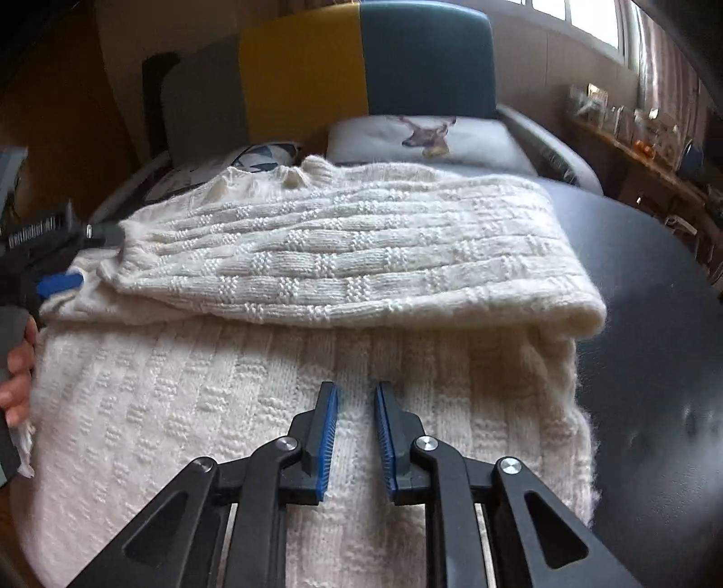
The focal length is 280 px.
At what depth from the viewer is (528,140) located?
44.6 cm

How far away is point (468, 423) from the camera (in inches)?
4.16

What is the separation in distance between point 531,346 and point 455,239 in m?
0.066

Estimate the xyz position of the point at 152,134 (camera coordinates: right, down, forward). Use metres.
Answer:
(-0.807, -0.732, 0.708)

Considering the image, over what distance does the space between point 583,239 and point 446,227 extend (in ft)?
0.528

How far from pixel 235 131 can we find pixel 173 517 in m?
0.972

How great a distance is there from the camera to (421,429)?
3.49 inches

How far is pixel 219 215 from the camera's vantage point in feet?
0.613

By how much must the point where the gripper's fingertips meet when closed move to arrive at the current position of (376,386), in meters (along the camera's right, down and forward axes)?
(0.008, -0.007, -0.012)

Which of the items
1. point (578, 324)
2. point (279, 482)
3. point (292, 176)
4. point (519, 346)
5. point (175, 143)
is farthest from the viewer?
point (175, 143)

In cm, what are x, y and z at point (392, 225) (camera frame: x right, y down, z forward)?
(2.1, -5.2, 15.0)

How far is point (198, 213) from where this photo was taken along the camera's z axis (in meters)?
0.194

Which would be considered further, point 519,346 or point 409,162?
point 409,162

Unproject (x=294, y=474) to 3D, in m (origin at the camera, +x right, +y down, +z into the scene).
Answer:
(-0.017, 0.045, 0.070)

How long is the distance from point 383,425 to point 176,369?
0.388 feet

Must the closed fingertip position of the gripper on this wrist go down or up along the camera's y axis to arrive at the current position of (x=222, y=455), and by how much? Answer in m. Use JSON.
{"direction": "down", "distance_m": 0.024}

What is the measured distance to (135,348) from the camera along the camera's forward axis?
14.2 centimetres

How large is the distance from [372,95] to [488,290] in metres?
0.763

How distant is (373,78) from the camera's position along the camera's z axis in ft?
1.808

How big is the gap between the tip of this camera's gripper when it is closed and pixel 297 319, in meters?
0.046

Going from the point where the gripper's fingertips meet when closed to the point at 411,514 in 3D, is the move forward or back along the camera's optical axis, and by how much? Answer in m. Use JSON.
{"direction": "back", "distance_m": 0.042}

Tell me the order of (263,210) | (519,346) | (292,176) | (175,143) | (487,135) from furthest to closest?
(175,143) > (487,135) > (292,176) > (263,210) > (519,346)

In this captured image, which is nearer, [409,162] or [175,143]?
[409,162]

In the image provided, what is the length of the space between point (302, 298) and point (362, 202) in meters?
0.079

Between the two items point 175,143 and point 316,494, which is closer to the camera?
point 316,494

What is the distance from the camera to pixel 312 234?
0.503ft

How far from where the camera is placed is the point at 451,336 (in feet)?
0.430
